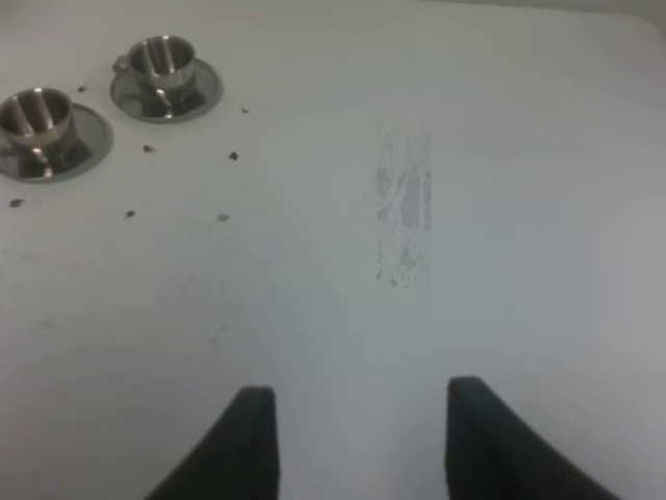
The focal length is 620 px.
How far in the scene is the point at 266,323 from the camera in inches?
16.52

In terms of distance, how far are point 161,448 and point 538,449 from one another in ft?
1.03

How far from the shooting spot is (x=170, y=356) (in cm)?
40.2

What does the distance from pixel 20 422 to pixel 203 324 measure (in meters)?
0.12

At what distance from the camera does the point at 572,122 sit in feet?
1.85

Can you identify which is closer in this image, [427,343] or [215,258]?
[427,343]

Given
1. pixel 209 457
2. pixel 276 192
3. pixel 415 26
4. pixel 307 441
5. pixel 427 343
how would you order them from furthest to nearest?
pixel 415 26, pixel 276 192, pixel 427 343, pixel 307 441, pixel 209 457

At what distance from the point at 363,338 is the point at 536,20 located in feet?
1.47

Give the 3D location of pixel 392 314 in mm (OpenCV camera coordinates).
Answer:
(42, 41, 427)

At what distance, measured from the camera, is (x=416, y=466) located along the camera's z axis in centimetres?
36.0

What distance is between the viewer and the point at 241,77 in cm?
59.8

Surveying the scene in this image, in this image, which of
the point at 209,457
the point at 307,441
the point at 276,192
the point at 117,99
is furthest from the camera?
the point at 117,99

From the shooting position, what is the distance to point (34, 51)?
2.009 ft

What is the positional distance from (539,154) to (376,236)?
0.17 m

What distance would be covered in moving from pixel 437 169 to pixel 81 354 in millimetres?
305

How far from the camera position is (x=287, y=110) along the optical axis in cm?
56.7

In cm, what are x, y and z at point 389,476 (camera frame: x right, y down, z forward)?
(3.3, 12.5, 35.6)

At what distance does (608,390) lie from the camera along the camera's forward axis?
0.40 metres

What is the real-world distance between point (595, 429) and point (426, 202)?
0.671 feet

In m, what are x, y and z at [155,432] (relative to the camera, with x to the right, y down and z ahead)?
(-0.103, 0.104, 0.370)

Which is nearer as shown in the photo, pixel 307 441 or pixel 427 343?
pixel 307 441

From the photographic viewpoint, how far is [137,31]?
0.64 metres
